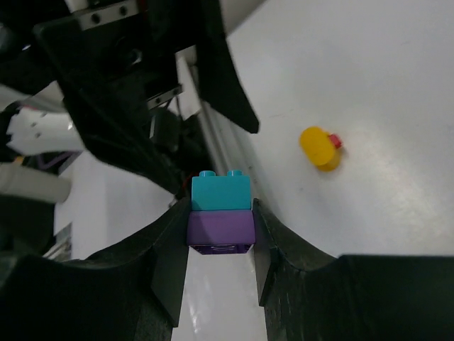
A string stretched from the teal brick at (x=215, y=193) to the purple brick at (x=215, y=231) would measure 23 mm.
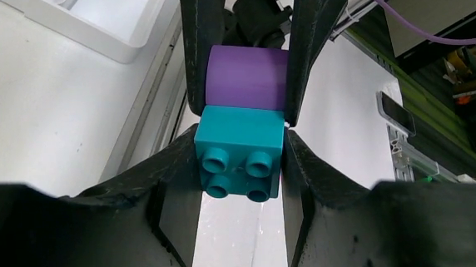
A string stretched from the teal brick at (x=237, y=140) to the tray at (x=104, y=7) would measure 420 mm.
